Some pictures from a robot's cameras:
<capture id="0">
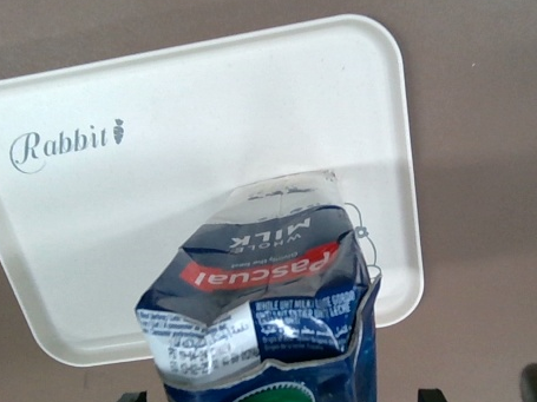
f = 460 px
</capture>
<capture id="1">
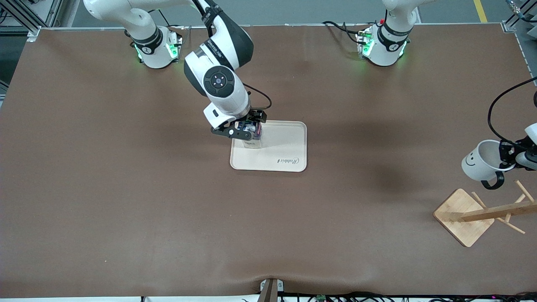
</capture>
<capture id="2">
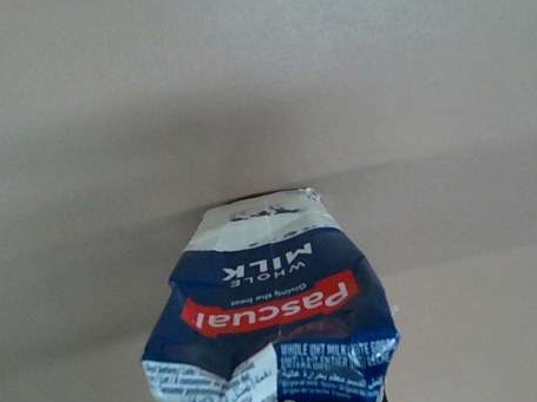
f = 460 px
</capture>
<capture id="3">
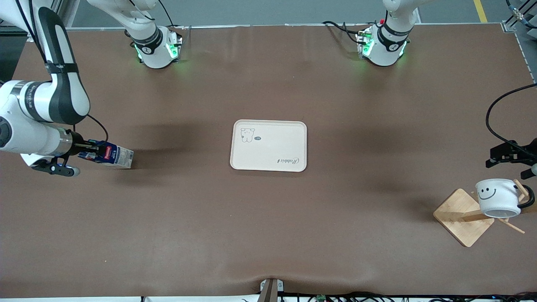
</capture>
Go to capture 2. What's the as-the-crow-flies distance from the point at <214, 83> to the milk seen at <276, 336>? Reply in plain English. Just about 195 mm.
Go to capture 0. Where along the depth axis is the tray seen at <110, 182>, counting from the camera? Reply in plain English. 332 mm, roughly.
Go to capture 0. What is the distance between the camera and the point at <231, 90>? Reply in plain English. Somewhere near 305 mm.
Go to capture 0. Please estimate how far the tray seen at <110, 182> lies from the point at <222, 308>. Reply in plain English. 221 mm or so.
